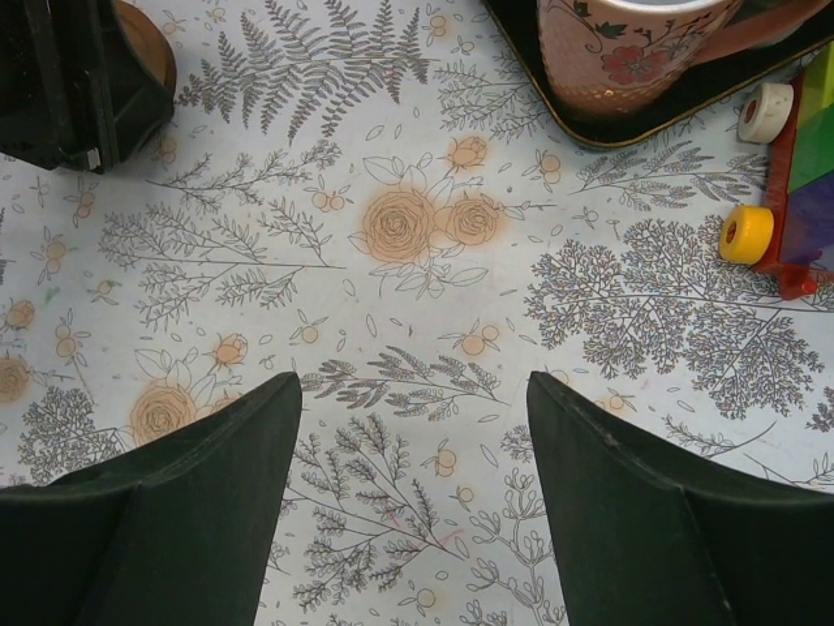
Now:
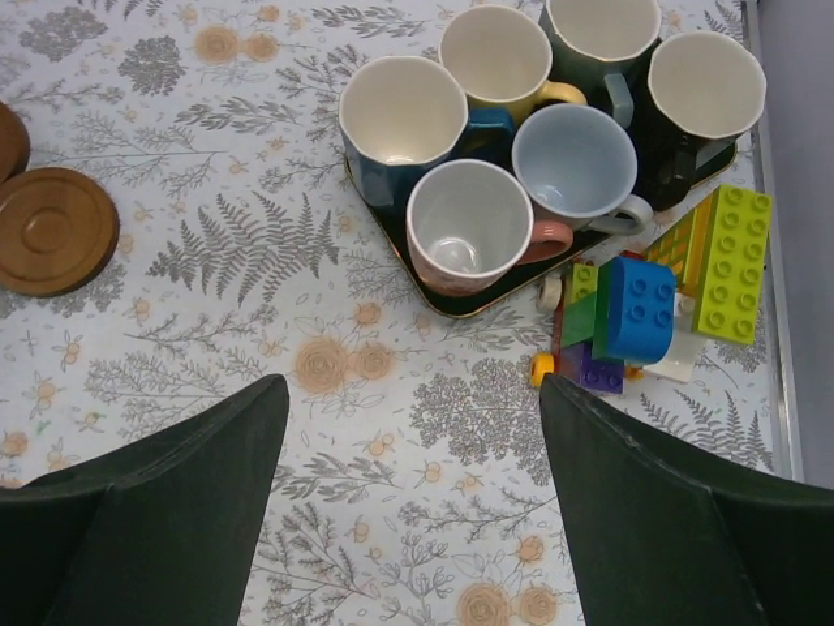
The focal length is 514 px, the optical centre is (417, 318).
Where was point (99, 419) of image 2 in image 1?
[114, 288]
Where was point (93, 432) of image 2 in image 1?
[106, 303]
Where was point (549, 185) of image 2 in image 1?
out of view
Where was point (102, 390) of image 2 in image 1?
[118, 252]
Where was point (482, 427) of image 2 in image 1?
[638, 322]
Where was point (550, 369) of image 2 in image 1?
[766, 230]
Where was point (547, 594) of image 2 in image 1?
hidden
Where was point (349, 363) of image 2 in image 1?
[438, 221]
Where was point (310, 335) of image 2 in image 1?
[384, 183]
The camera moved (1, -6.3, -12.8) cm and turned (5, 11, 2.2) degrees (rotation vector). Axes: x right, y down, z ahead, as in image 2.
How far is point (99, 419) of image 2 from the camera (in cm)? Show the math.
Match in image 1: (114, 288)
Lens distortion: small
With the camera's turn undone = (114, 288) rotated by (-5, -11, -2.2) degrees = (-38, 347)
Parallax in x = -38 - 99 = -137 px
Pixels from centre = -38 - 417 = -455 px
Depth = (focal length * move right - pixels from centre * move ahead) / parallax = (514 * 1 - (-455) * (-12.8)) / (-137) = (514 - 5824) / (-137) = -5310 / (-137) = 38.8 cm
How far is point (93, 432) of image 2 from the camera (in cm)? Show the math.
Match in image 1: (106, 303)
Lens distortion: small
With the camera's turn undone = (106, 303) rotated by (-5, -11, -2.2) degrees = (-49, 365)
Parallax in x = -49 - 93 = -142 px
Pixels from centre = -49 - 417 = -466 px
Depth = (focal length * move right - pixels from centre * move ahead) / parallax = (514 * 1 - (-466) * (-12.8)) / (-142) = (514 - 5964.8) / (-142) = -5450.8 / (-142) = 38.4 cm
